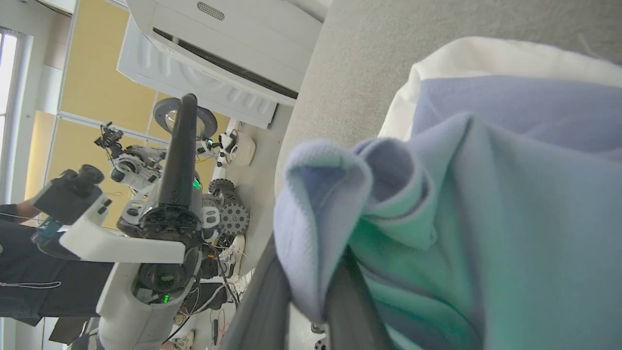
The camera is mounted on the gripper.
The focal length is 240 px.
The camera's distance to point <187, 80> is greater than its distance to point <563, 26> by 100.4cm.
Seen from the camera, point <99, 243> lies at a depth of 16.3cm.
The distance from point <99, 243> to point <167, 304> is 8.4cm.
